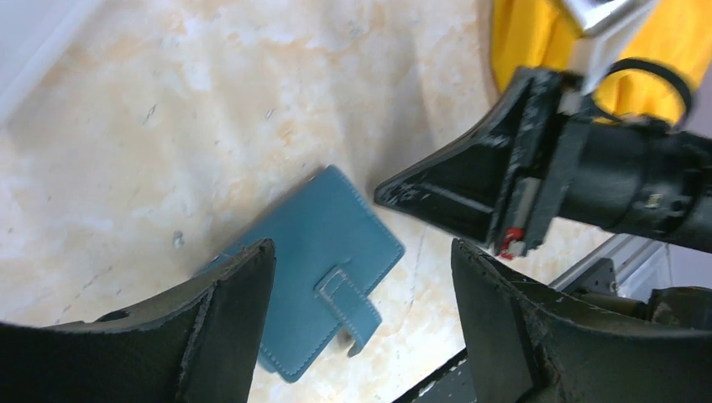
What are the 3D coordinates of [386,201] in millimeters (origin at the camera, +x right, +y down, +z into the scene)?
(16, 0, 235)

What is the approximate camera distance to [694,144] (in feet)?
0.57

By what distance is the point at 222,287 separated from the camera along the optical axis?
0.317ft

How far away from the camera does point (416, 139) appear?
0.917 feet

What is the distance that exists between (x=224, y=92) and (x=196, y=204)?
0.207ft

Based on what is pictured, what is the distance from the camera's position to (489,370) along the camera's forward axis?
10.4cm

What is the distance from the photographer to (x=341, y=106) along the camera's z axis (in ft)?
0.79

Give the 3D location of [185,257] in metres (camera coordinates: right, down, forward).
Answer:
(-0.093, 0.029, 0.189)

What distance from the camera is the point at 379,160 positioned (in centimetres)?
26.0

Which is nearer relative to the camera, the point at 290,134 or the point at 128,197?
the point at 128,197

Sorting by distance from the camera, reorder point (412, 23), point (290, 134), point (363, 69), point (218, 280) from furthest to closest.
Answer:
point (412, 23) > point (363, 69) > point (290, 134) > point (218, 280)

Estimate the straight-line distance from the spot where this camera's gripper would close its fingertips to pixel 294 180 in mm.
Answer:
91

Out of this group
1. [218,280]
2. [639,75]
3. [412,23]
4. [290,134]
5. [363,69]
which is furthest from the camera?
[639,75]

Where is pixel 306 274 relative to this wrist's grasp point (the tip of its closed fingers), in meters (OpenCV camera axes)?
(-0.030, 0.020, 0.049)

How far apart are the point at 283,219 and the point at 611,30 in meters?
0.18

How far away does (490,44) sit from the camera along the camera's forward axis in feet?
1.08

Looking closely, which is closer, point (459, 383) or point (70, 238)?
point (70, 238)

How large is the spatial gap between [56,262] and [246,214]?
87mm

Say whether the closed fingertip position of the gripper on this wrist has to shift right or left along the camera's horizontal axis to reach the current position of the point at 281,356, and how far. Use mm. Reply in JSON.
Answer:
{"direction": "left", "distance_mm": 40}

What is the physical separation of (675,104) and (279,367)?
19.95 inches

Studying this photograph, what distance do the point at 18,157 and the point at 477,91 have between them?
1.010 feet

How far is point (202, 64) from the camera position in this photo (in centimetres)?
19.3

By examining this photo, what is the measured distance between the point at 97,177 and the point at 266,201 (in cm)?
8.2

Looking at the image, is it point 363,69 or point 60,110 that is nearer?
point 60,110

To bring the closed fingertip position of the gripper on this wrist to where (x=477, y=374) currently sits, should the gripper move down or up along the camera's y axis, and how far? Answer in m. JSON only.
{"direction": "down", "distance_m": 0.035}

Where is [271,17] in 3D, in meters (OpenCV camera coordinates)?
(-0.053, -0.109, 0.213)

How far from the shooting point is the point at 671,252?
1.929 ft
